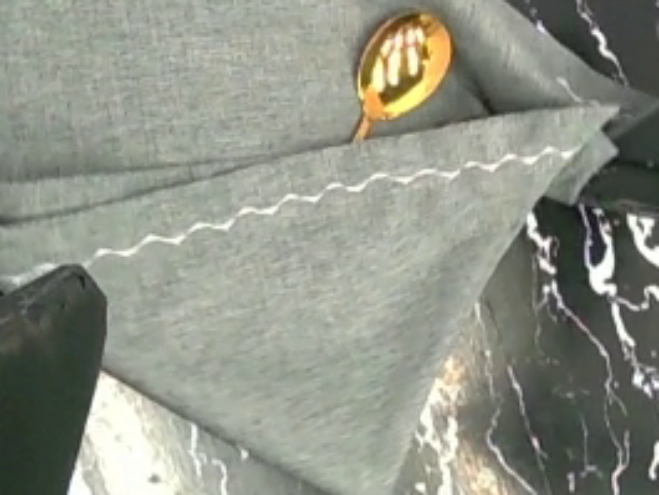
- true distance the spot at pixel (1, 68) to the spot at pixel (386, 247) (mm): 180
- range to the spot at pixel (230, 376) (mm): 417
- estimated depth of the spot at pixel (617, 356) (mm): 517
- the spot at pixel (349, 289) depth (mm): 437
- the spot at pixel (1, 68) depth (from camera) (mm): 396
